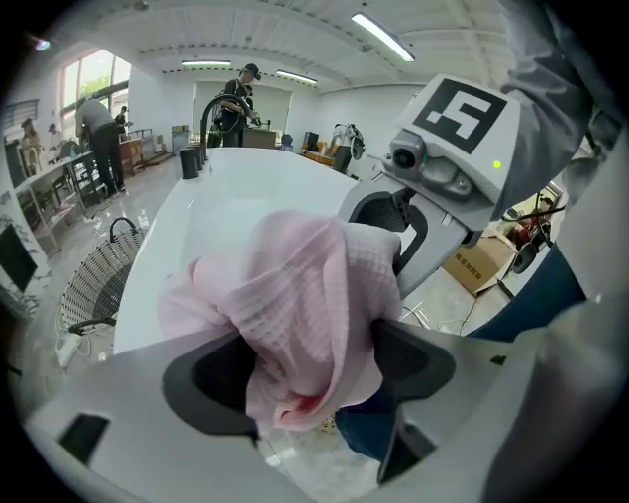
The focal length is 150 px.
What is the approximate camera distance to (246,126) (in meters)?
1.563

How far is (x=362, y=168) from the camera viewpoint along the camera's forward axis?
3259 millimetres

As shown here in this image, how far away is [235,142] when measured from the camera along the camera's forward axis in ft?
5.204

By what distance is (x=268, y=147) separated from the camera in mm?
1838

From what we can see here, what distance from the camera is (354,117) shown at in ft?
11.229

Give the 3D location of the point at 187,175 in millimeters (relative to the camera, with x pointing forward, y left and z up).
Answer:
(325, 363, 218)

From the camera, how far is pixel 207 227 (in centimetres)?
21.2

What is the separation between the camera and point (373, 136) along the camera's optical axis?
320.0 cm

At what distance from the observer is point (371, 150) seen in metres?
3.376

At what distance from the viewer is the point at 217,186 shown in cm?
34.6

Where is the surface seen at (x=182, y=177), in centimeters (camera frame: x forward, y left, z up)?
(32.7, 38.6, 21.7)

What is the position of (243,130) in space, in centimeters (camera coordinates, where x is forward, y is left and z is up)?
(152.2, 92.7, 158.4)
